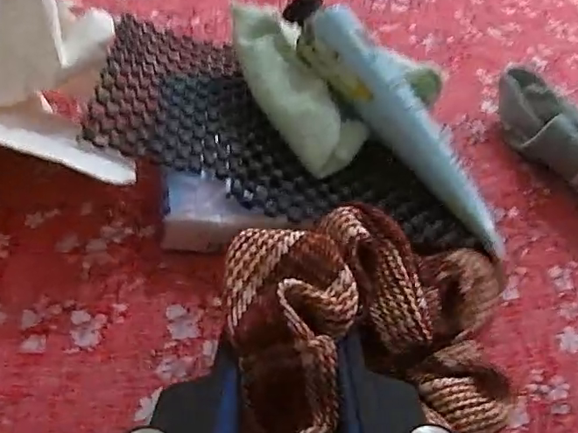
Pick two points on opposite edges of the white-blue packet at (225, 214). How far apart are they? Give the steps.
Real span ≈ 3.6 cm
Edge pixels: (160, 210), (281, 219)
Apparent span = √((281 − 160)² + (219 − 210)²) = 121 px
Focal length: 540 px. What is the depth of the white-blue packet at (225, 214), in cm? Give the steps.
Depth = focal length × real span ÷ apparent span = 540 × 3.6 ÷ 121 = 16.1 cm
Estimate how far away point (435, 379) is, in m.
0.122
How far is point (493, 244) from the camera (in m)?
0.157
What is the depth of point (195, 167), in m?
0.164
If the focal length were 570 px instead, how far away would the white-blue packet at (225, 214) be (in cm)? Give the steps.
Depth = focal length × real span ÷ apparent span = 570 × 3.6 ÷ 121 = 17.0 cm
